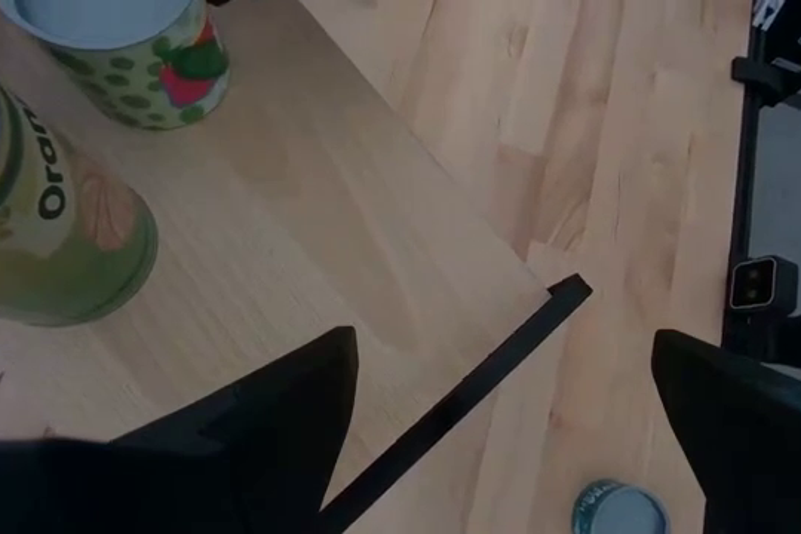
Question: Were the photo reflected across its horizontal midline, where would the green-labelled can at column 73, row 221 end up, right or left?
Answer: Left.

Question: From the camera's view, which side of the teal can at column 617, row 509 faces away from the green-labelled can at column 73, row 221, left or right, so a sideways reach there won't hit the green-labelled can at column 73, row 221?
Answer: Right.

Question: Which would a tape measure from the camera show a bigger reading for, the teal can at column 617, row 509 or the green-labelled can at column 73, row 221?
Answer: The teal can.

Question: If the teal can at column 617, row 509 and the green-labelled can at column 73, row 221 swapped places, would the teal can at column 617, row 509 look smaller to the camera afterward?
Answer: No.

